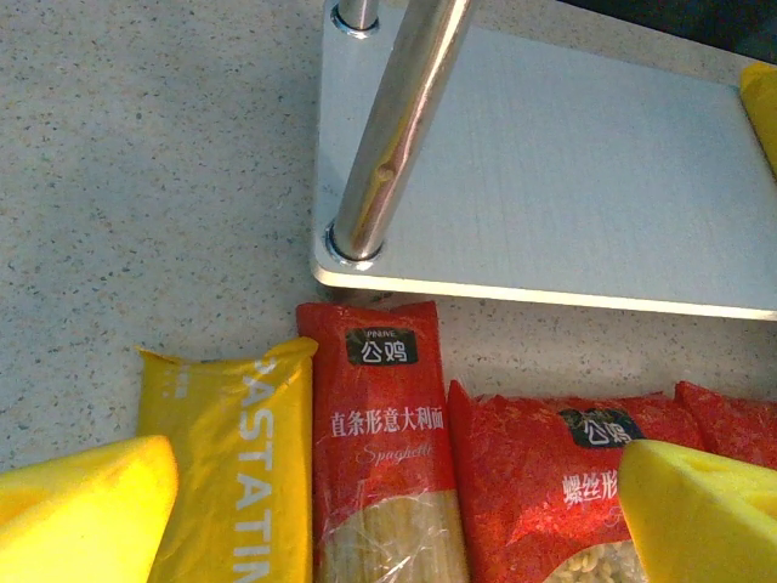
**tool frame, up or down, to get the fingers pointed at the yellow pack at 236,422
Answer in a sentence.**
For pointing at the yellow pack at 236,422, the required vertical shift in the end effector's frame is down.

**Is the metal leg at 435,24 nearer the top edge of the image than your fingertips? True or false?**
True.

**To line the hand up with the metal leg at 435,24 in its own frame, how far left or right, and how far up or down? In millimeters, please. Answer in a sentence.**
The alignment correction needed for the metal leg at 435,24 in the gripper's frame is 11 mm right and 80 mm up.

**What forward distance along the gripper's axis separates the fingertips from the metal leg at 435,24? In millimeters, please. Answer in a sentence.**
Projected onto the approach axis, the distance from the fingertips to the metal leg at 435,24 comes to 94 mm.

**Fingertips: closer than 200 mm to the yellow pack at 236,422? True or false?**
true

